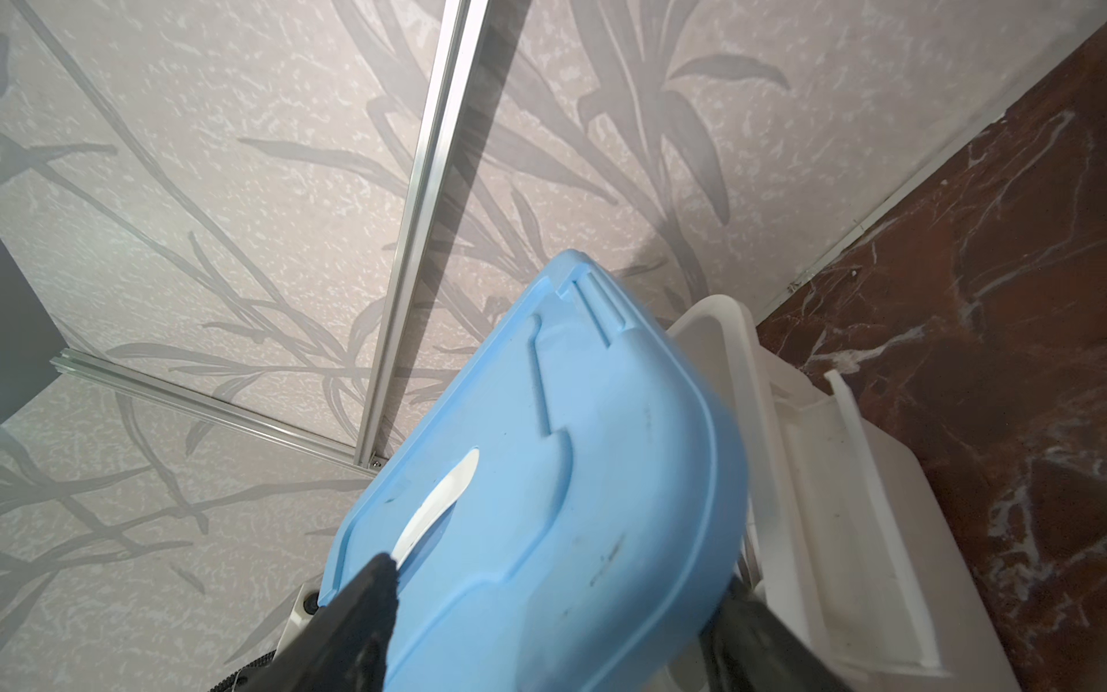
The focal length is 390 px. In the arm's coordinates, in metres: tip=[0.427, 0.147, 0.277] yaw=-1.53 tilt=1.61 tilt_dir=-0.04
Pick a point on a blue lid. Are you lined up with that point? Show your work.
Blue lid: pixel (590, 412)
Where the gripper would land if lowered straight down: (580, 587)
Offset right in the image ≈ 0.016 m
Offset up in the image ≈ 0.054 m
Image right, in the arm's axes = (cos(yaw), sin(yaw)) = (cos(-1.53), sin(-1.53)) = (0.041, -0.999)
Image up, in the arm's axes = (-sin(yaw), cos(yaw)) = (0.999, 0.041)
Move = offset right × image right + offset up × image up = 0.016 × (0.041, -0.999) + 0.054 × (0.999, 0.041) = (0.055, -0.014) m
Target = tip + move = (0.427, 0.147) + (0.055, -0.014) = (0.482, 0.133) m
Distance to move = √(0.055² + (-0.014)²) = 0.057 m
Lined up (within 0.02 m)? 0.057 ≥ 0.02, so no
